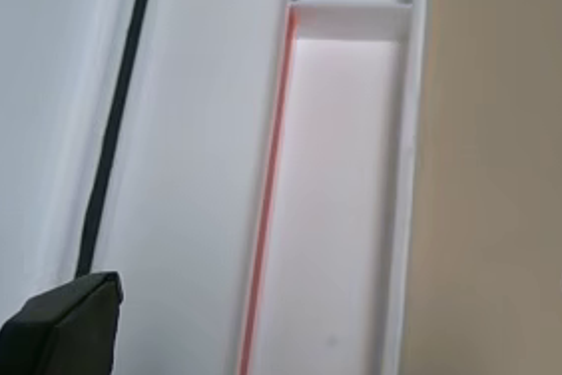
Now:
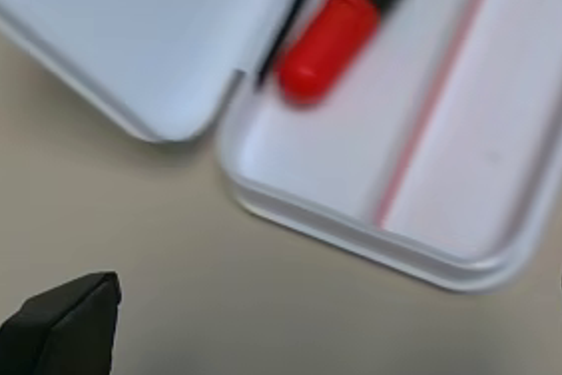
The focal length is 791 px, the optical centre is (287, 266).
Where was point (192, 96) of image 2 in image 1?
hidden
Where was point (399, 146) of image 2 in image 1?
[235, 359]
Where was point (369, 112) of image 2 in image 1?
[195, 331]
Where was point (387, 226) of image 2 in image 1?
out of view
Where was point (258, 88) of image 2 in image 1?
hidden
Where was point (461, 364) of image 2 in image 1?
out of view
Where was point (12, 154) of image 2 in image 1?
out of view
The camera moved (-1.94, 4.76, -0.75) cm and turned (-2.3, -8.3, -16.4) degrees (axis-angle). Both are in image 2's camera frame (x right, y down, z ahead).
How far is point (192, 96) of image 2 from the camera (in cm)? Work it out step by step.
In image 1: hidden, so can't triangulate
Depth by eye ≈ 21.0 cm
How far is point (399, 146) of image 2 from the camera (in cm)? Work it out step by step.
In image 1: (235, 359)
Lens distortion: small
With the camera's turn undone = (235, 359) rotated by (2.3, 8.3, 16.4) degrees = (329, 325)
Shift in y = 325 - 146 = 179 px
Pixels from centre = 325 - 266 = 59 px
Depth = (focal length * move down - pixels from centre * move ahead) / shift = (791 * 4.76 - 59 * (-0.75)) / 179 = (3765.16 - (-44.25)) / 179 = 3809.41 / 179 = 21.3 cm
